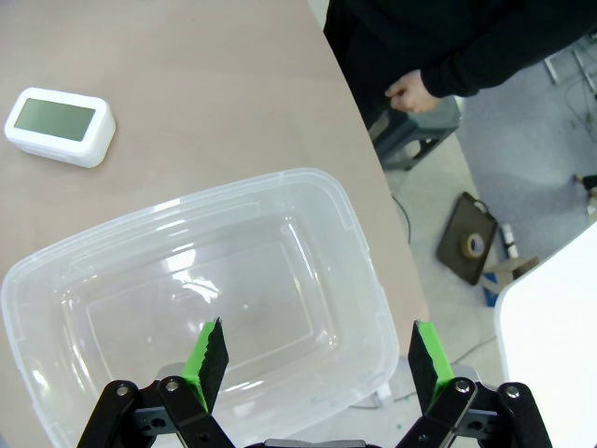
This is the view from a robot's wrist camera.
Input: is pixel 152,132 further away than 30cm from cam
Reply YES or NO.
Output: YES
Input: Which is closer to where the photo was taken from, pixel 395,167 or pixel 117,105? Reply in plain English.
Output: It's pixel 117,105.
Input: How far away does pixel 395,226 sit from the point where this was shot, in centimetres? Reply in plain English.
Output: Looks like 41.2cm.
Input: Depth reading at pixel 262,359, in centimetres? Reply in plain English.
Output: Close to 34.8cm.
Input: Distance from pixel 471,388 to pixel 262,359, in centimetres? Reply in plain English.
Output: ~29.5cm
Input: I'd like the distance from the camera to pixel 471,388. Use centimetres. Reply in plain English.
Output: The depth is 8.3cm.
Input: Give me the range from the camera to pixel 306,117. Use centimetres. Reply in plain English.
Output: Depth: 40.6cm.
